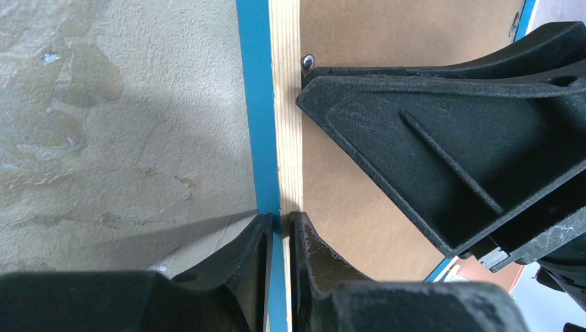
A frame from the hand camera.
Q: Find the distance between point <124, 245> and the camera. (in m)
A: That's 0.115 metres.
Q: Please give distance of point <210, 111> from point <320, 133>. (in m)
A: Around 0.062 metres, point to point.
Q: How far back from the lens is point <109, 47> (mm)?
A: Roughly 90 millimetres from the viewpoint.
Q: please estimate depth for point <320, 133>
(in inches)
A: Roughly 6.3 inches from the viewpoint.
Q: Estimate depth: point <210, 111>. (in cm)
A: Maybe 12.0 centimetres.
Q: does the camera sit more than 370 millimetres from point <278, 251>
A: No.
